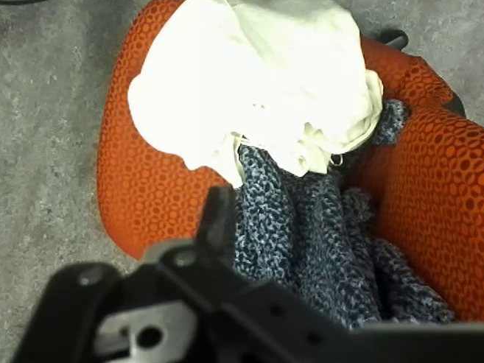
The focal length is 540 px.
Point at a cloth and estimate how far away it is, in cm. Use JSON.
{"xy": [255, 79], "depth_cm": 74.4}
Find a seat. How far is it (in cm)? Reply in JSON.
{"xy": [449, 180], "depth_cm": 56.2}
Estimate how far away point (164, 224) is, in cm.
93.5
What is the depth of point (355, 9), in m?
1.31
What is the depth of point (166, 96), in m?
0.81
